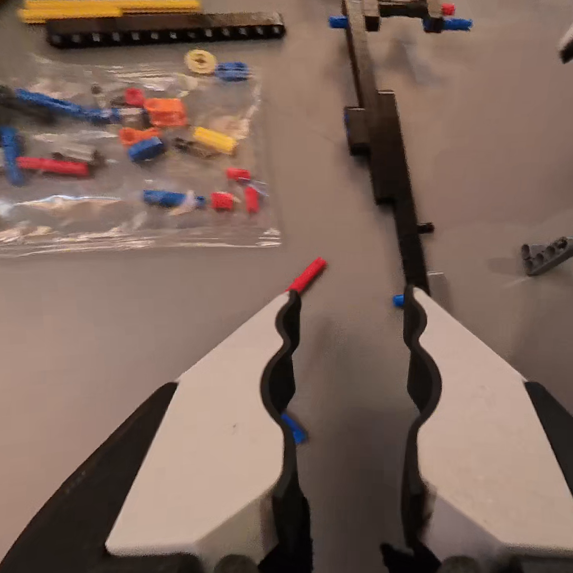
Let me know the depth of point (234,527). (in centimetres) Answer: 6
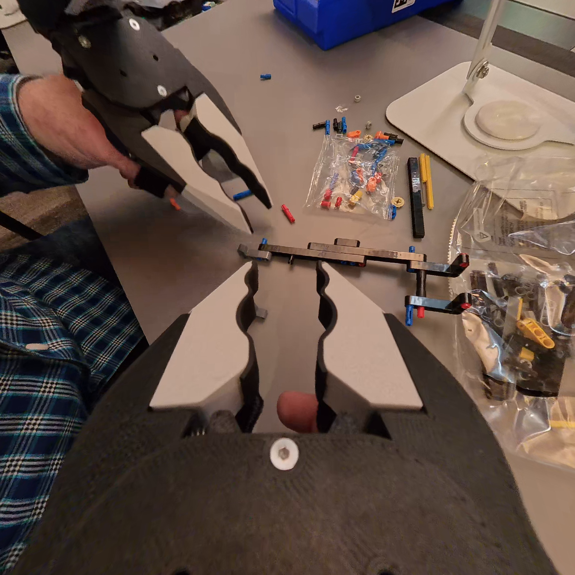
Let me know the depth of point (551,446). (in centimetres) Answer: 16
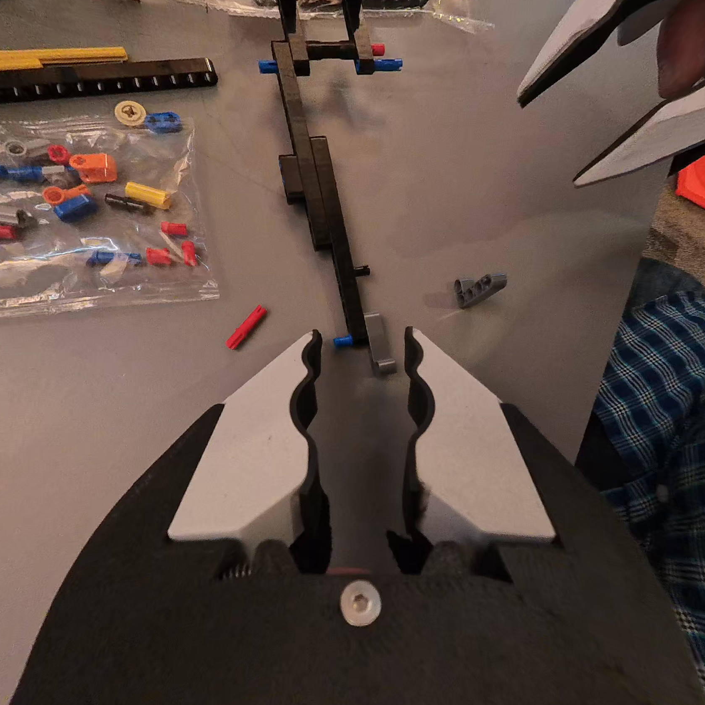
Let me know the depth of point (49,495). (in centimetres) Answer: 13
